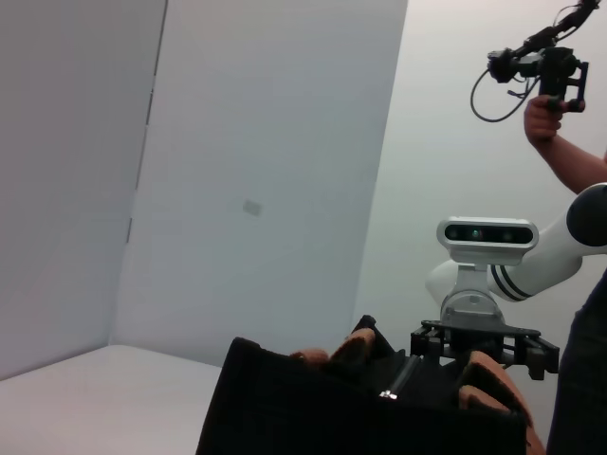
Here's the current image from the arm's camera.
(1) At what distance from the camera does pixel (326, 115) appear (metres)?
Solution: Pixel (326, 115) sits about 0.953 metres away.
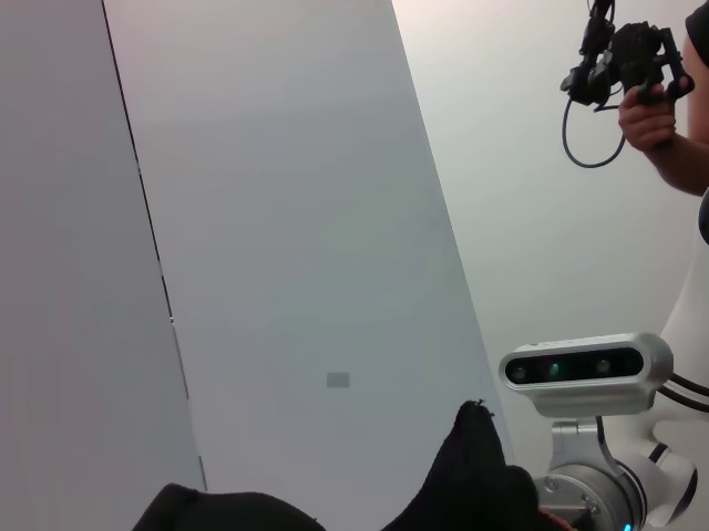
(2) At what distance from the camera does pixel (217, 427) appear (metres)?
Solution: Pixel (217, 427) sits about 0.835 metres away.
